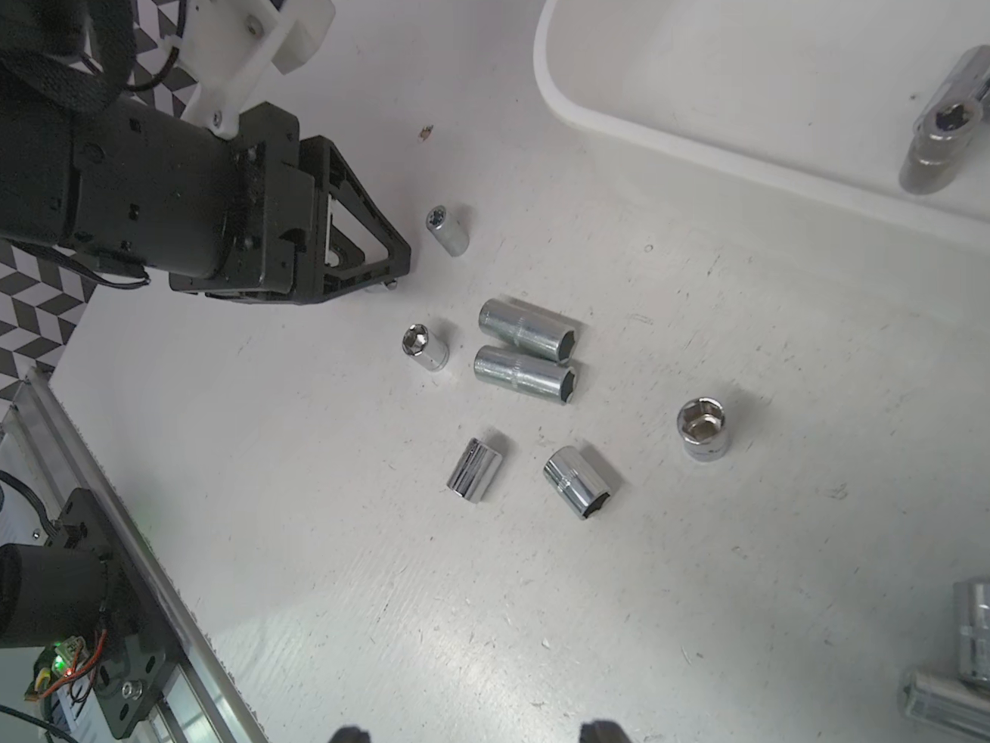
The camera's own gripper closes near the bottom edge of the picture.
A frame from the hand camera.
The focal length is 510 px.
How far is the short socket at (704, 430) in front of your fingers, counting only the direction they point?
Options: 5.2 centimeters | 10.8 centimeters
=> 10.8 centimeters
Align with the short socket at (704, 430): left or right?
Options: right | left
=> right
